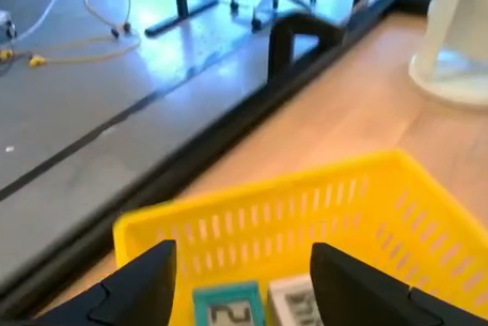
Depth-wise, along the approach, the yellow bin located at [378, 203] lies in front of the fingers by 0.082 m.
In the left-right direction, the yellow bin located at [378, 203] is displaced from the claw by 0.083 m to the right.
